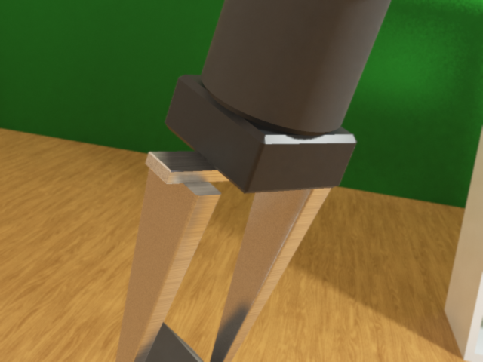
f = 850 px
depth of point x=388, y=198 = 3.09 meters
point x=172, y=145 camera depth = 3.22 meters
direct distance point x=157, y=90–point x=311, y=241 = 1.15 meters
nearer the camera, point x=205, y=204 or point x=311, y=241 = point x=205, y=204
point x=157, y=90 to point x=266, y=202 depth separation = 2.80 meters
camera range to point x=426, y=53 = 3.06 meters
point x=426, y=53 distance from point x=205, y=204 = 2.85 meters
